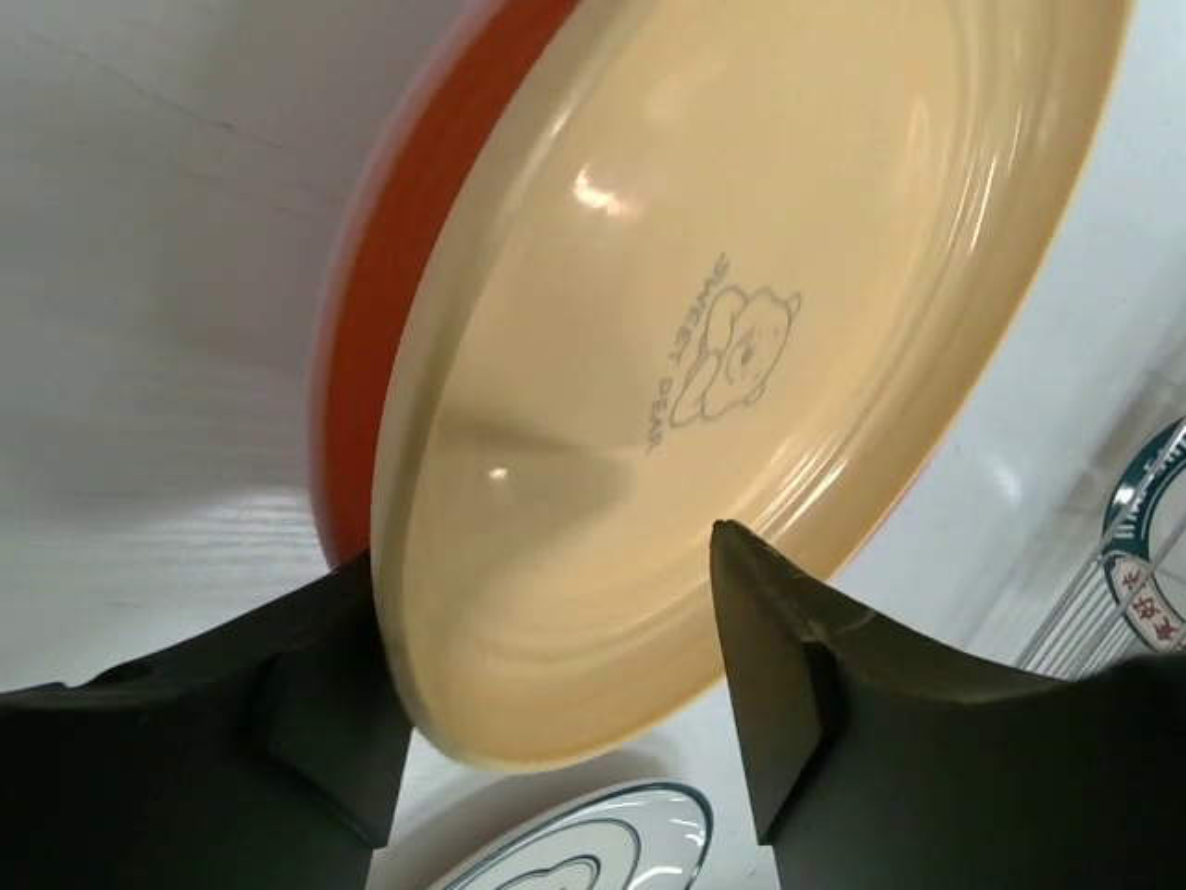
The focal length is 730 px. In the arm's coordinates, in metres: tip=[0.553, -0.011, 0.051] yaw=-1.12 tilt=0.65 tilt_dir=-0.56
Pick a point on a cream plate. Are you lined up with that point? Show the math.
Cream plate: at (747, 232)
Going straight down, the gripper lands at: (551, 516)
Error right in the picture ≈ 0.053 m
Error up in the picture ≈ 0.051 m
Picture right, in the arm's axes = (cos(yaw), sin(yaw)) = (cos(-1.12), sin(-1.12)) = (0.436, -0.900)
Picture up, in the arm's axes = (-sin(yaw), cos(yaw)) = (0.900, 0.436)
Move = error right · picture right + error up · picture up = 0.053 · (0.436, -0.900) + 0.051 · (0.900, 0.436) = (0.069, -0.025) m
New position = tip + move = (0.553, -0.011) + (0.069, -0.025) = (0.622, -0.036) m
Distance to move = √(0.069² + (-0.025)²) = 0.073 m
Lined up (within 0.02 m)? 0.073 ≥ 0.02, so no
